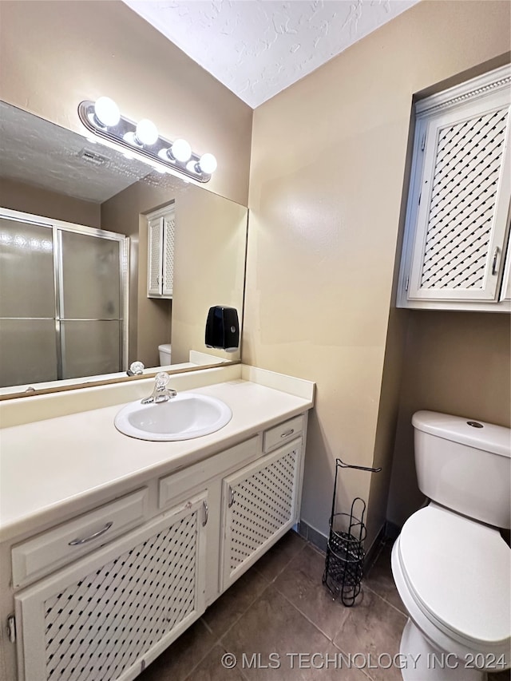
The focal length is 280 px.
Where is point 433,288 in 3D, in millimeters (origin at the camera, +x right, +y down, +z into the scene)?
(736, -215, 1142)

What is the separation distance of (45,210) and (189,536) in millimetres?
1296

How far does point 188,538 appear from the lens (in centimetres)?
93

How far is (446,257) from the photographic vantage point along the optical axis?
111 cm

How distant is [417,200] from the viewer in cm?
116

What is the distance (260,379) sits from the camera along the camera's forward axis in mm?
1662

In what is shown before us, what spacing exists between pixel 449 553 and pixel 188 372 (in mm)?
1306

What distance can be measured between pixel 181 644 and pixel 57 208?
171cm

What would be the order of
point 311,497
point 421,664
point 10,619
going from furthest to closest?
point 311,497 → point 421,664 → point 10,619

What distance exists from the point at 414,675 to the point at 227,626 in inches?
26.5

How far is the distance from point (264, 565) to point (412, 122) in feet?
6.85

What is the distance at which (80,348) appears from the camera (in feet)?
3.90

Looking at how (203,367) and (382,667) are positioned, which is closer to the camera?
(382,667)

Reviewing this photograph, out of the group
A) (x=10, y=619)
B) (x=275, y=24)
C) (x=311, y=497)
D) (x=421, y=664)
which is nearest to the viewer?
(x=10, y=619)

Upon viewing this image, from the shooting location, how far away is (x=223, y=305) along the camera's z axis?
5.57 ft

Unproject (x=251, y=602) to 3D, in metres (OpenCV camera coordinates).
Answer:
(-0.02, 1.13, 1.19)

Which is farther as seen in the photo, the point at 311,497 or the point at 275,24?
the point at 311,497

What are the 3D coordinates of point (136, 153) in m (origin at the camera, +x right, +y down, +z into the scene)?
(-0.52, -0.81, 1.19)

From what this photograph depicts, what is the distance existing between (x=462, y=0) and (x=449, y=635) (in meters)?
2.00

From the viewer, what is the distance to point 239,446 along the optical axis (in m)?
1.08

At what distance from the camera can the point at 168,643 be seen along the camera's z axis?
3.01ft

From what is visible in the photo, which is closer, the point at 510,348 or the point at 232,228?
the point at 510,348

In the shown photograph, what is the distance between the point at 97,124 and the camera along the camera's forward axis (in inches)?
42.1
